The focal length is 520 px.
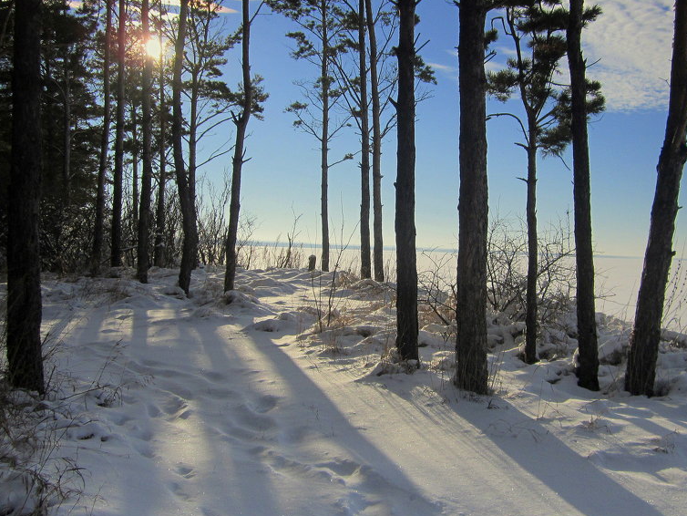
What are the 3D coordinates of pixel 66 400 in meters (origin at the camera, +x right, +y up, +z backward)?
(-1.96, -1.01, -3.90)

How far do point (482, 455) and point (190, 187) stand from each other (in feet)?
30.9

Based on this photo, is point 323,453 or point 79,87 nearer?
point 323,453

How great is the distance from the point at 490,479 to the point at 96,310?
6878 millimetres

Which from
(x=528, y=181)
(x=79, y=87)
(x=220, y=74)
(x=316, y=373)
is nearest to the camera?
(x=316, y=373)

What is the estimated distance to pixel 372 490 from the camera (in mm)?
2973

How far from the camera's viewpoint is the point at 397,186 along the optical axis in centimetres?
582

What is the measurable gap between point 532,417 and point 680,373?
2046mm

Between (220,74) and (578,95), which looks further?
(220,74)

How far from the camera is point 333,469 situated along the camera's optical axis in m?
3.22

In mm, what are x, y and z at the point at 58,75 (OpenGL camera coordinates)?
(-9868, 6385, -18428)

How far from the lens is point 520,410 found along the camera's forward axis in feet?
13.9

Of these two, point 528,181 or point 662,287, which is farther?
point 528,181

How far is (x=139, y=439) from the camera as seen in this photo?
3.50m

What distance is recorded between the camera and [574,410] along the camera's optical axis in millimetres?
4255

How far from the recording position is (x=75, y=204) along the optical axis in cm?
1521

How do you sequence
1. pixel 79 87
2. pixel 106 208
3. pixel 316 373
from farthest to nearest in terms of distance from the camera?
pixel 79 87, pixel 106 208, pixel 316 373

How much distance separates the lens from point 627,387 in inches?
193

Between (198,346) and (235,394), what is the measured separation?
1.86 metres

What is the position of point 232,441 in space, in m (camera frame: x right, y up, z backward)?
(-0.73, -1.23, -3.62)

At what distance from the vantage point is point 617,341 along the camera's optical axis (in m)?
6.02

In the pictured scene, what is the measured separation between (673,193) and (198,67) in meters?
11.7

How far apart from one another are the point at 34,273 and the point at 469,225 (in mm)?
3491
